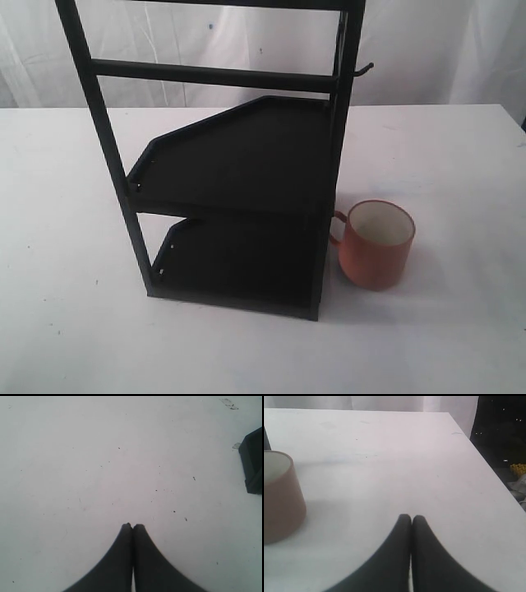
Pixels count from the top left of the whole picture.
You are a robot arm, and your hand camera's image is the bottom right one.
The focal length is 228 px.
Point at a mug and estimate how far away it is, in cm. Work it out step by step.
Pixel: (280, 497)
Edges: (285, 454), (285, 538)
Span in the image = 538 − 454 = 84 px
Actual span ≈ 10.8 cm
Distance = focal length × actual span / span in the image = 228 × 10.8 / 84 = 29.3 cm
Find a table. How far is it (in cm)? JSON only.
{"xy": [403, 462], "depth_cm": 47.7}
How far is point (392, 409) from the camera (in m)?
0.822
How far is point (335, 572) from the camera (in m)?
0.265
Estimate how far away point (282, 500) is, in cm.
27.4
